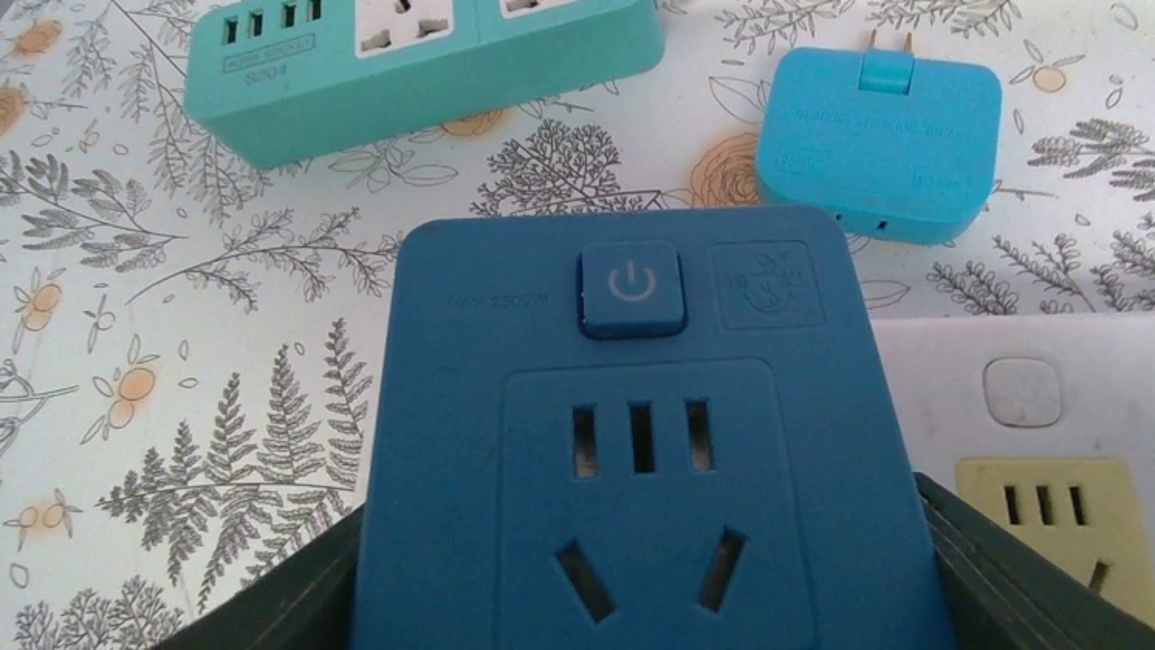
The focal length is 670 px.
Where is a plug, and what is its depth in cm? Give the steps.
Location: (877, 147)
Opposite edges: (765, 112), (995, 155)
Size in the image = √((995 - 765)² + (155 - 112)²) = 234 px
Physical size ≈ 6.4 cm
Distance from the camera = focal length × physical size / size in the image = 670 × 6.4 / 234 = 18.3 cm
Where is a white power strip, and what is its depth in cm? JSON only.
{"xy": [1146, 390], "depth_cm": 14.1}
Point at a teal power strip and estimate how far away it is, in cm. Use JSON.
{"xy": [503, 19], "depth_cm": 20.8}
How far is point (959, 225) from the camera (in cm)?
17.9
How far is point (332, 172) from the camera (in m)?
0.235
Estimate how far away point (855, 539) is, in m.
0.073
